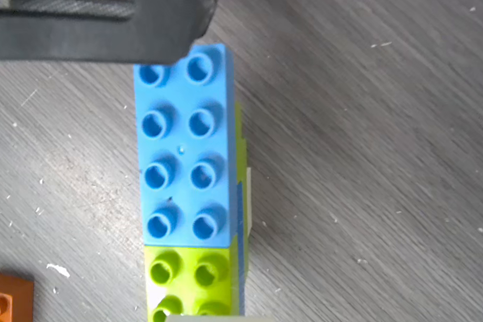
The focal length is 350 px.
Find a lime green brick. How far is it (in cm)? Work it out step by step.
Pixel: (192, 276)
Opposite edges: (147, 295), (238, 289)
Apparent size = √((238 - 147)² + (295 - 289)²) = 91 px
Actual size ≈ 3.1 cm
Distance from the camera = focal length × actual size / apparent size = 350 × 3.1 / 91 = 11.9 cm
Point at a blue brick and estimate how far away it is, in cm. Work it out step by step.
Pixel: (185, 107)
Opposite edges: (138, 149), (235, 145)
Apparent size = √((235 - 138)² + (149 - 145)²) = 97 px
Actual size ≈ 3.1 cm
Distance from the camera = focal length × actual size / apparent size = 350 × 3.1 / 97 = 11.2 cm
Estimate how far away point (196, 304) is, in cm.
11.7
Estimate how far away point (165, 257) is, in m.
0.116
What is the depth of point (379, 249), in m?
0.186
